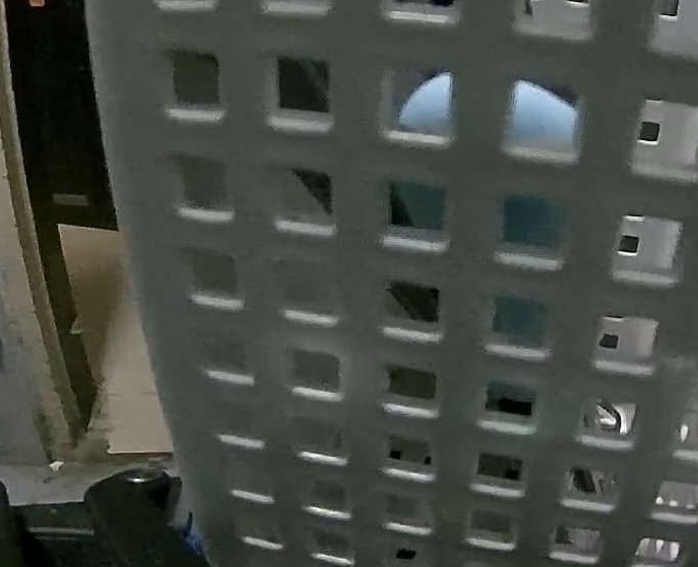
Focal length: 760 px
Depth of pixel (349, 211) from the viewer? Report lengths in inches. -> 2.8 inches.
How far is pixel (455, 154) from me, looking through this camera? Report lengths in inches. -> Looks like 2.6 inches.
the depth at pixel (620, 368)? Report lengths in inches. -> About 2.9 inches.
Please determine whether pixel (41, 13) is closer to the camera than pixel (33, 76). Reply YES or NO. -> NO
Not the pixel distance, the real one: how far is pixel (41, 13) from pixel (526, 512)? Report lengths in inches. -> I'd say 67.7 inches.
Tell me how far into the scene pixel (526, 512) sits, measured from the camera. Report lengths in inches. -> I'd estimate 3.5 inches.
Tell me the distance between the camera and pixel (218, 294). Report lengths in inches. -> I'd say 3.3 inches.
